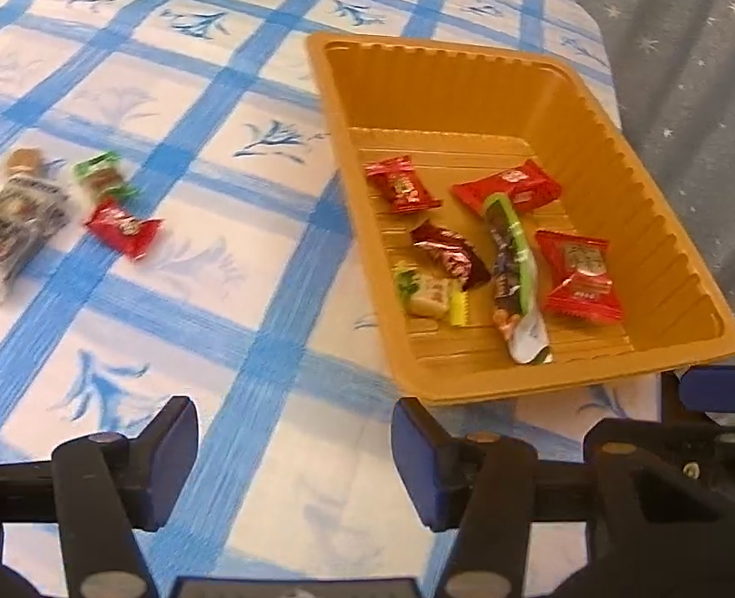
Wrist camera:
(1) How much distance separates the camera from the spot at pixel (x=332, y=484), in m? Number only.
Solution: 0.281
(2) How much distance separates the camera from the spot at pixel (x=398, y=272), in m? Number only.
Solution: 0.353
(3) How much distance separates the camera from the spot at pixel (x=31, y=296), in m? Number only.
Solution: 0.300
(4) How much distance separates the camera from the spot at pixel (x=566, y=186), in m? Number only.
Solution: 0.440
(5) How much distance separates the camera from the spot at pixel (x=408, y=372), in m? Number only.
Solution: 0.253
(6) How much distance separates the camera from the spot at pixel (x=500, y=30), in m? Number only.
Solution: 0.615
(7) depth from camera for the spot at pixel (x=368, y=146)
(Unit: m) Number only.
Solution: 0.430
